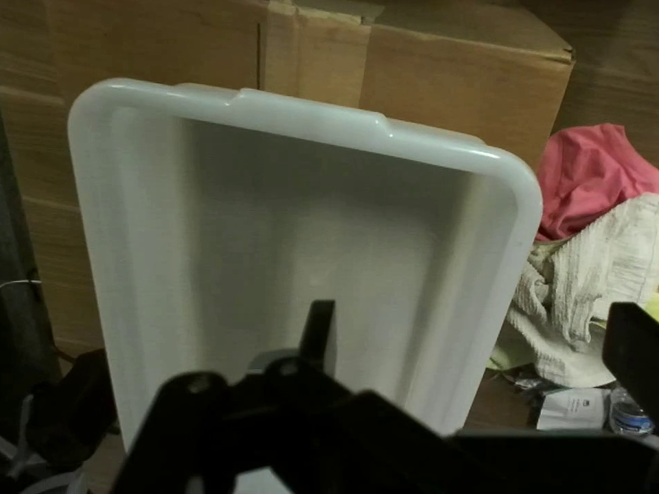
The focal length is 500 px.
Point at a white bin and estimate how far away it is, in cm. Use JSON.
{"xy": [317, 124], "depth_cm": 26.4}
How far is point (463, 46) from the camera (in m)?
0.325
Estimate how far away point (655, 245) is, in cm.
58.7
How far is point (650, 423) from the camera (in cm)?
74.5
